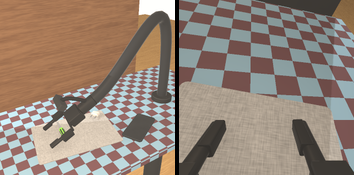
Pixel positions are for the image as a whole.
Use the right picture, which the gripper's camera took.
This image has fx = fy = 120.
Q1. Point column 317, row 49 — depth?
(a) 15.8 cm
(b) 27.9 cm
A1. b

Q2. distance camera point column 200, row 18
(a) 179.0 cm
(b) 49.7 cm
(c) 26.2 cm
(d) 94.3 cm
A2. c

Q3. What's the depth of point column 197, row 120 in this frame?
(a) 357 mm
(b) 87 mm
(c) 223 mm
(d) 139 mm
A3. d

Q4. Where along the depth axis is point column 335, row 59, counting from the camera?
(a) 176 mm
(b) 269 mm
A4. b

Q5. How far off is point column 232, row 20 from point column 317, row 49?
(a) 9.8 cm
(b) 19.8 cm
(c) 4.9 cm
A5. b

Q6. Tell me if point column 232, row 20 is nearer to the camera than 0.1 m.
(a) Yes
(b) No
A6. b

